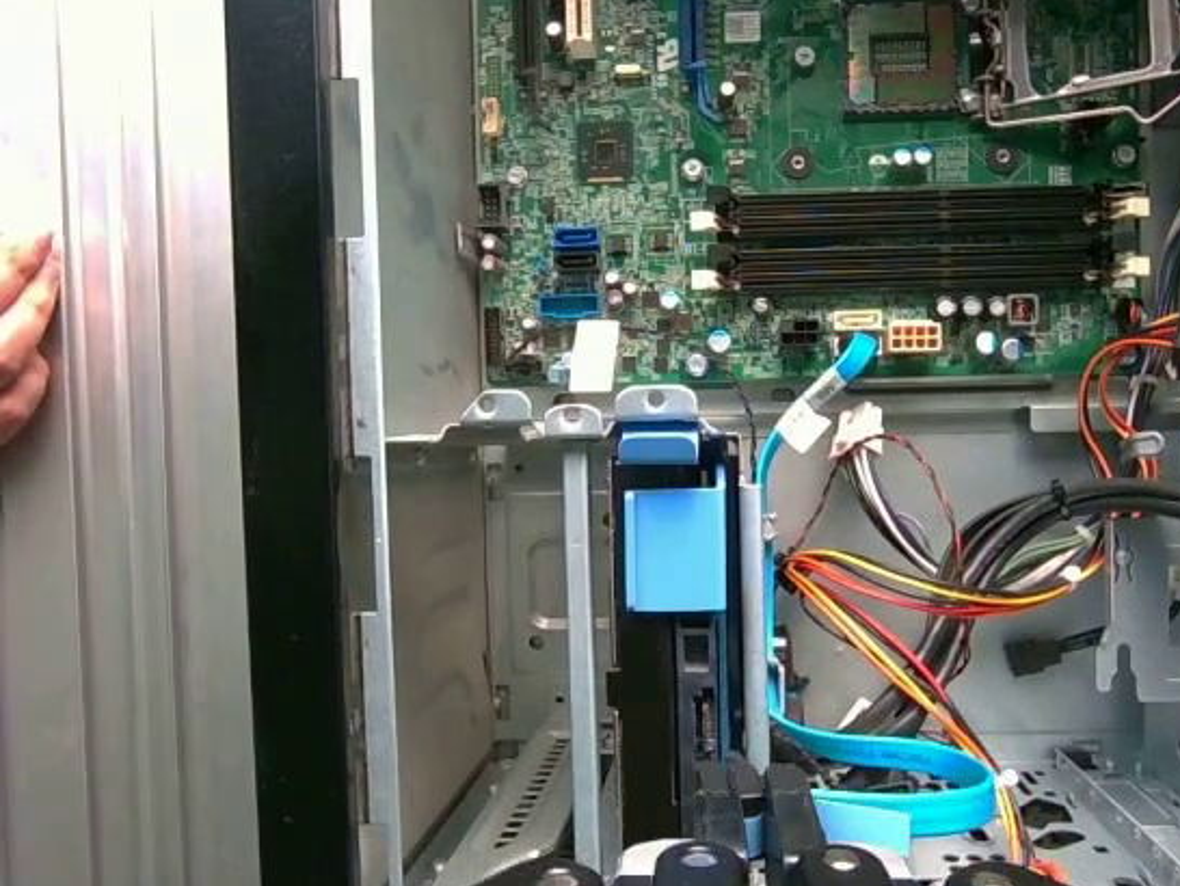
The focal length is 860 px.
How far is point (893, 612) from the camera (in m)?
0.31
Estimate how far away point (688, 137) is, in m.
0.32
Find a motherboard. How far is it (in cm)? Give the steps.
Pixel: (742, 158)
Edges: (480, 163), (1140, 163)
Apparent size = 1140 - 480 = 660 px
Real size ≈ 24.2 cm
Depth = focal length * real size / apparent size = 860 * 24.2 / 660 = 31.5 cm
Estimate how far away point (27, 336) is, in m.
0.33
